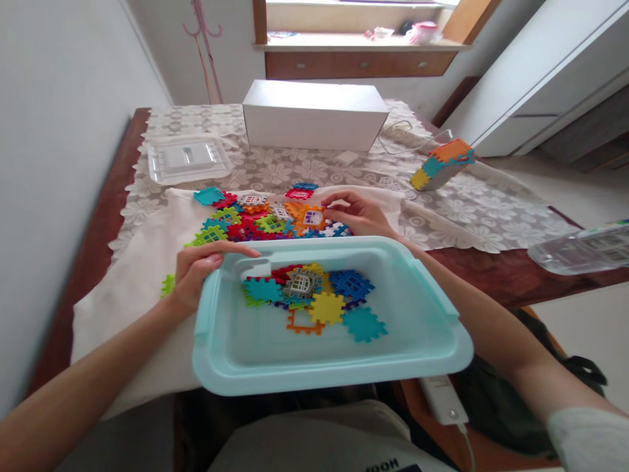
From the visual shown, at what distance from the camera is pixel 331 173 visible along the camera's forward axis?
20.70 inches

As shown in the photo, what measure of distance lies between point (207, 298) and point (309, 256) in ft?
0.472

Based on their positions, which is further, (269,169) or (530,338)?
(269,169)

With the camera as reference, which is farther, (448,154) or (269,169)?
(269,169)

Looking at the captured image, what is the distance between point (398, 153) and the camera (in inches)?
24.78

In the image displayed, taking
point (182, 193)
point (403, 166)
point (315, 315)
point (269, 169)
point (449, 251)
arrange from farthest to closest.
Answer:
point (403, 166) → point (269, 169) → point (449, 251) → point (182, 193) → point (315, 315)

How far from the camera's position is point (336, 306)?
30.7cm

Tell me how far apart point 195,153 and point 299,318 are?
561mm

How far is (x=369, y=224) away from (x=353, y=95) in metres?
0.512

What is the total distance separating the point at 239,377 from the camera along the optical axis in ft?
0.521

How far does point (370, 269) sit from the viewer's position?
33.6cm

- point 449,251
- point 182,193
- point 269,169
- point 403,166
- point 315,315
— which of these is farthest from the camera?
point 403,166

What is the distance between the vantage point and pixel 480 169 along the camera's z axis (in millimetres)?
602

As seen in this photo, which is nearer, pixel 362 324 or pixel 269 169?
pixel 362 324

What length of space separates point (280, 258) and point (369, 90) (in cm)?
66.2

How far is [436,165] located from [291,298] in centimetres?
46.3

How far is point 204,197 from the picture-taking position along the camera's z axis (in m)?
0.387

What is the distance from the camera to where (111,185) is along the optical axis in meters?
0.411

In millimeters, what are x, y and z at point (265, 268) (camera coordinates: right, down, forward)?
(-74, 65, 302)

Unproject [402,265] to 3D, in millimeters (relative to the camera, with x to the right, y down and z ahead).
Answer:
(105, 49, 272)

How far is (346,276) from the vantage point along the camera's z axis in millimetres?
343

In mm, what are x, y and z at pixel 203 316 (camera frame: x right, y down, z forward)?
(-104, 100, 183)

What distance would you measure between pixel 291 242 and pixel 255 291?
11.4 centimetres
